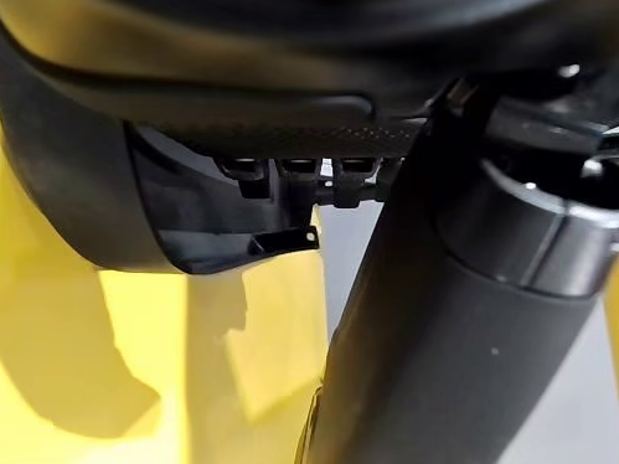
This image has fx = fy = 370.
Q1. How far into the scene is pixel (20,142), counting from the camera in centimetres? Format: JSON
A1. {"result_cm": 9.0}

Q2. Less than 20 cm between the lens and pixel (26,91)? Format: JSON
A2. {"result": true}

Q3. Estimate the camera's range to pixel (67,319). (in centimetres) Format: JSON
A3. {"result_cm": 10.3}

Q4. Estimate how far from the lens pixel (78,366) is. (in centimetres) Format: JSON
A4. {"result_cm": 10.5}

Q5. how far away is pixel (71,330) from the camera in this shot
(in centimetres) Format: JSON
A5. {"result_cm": 10.4}

